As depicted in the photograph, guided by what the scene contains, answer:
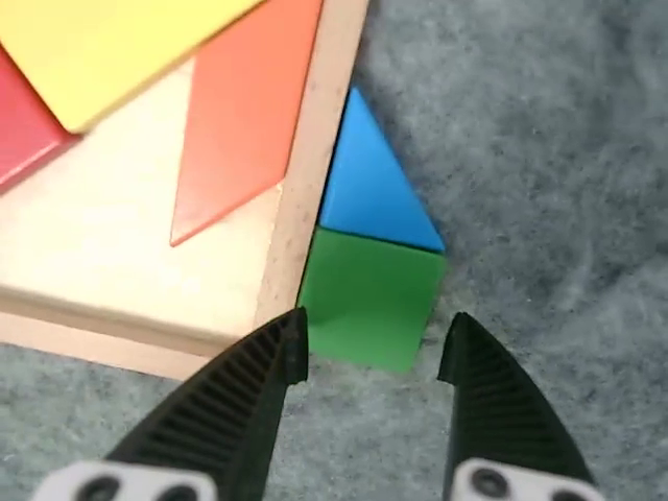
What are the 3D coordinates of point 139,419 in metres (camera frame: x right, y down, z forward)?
(-0.065, 0.053, 0.149)

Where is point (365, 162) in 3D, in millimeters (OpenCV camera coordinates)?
(5, -22, 116)

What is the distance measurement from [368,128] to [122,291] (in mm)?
83

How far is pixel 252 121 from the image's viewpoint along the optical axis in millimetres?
112

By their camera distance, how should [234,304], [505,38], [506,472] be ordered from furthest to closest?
[234,304] → [505,38] → [506,472]

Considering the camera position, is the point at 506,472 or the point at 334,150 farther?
the point at 334,150

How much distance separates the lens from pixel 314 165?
0.12 metres

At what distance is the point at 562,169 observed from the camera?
12.5cm

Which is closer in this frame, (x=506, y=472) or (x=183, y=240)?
(x=506, y=472)

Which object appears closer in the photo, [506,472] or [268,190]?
[506,472]

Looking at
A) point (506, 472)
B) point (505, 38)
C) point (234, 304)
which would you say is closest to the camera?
point (506, 472)

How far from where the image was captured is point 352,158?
0.12m

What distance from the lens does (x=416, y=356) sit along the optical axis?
5.57 inches

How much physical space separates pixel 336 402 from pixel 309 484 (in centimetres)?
3.4

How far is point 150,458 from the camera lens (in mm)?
78

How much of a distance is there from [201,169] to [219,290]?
0.120ft

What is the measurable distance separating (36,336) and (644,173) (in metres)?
0.17

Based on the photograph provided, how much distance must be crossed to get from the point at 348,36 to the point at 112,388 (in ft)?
0.40

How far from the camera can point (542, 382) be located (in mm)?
143

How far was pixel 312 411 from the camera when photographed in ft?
0.48

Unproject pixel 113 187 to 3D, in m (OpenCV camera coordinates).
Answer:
(-0.061, -0.017, 0.125)

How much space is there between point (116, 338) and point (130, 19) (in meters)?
0.08

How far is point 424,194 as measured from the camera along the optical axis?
128 millimetres
